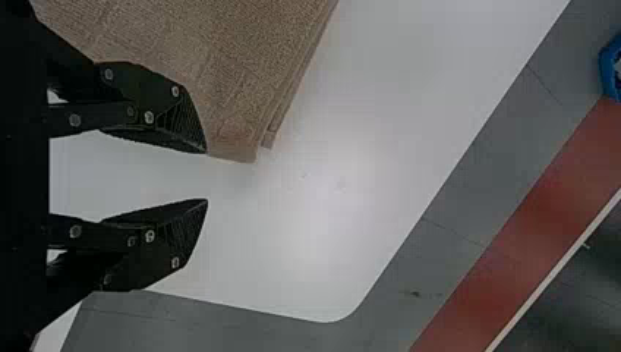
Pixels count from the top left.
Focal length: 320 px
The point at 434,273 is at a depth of 1796mm.
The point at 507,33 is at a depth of 307mm.
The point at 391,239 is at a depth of 365mm.
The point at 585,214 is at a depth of 2141mm.
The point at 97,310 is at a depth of 1151mm.
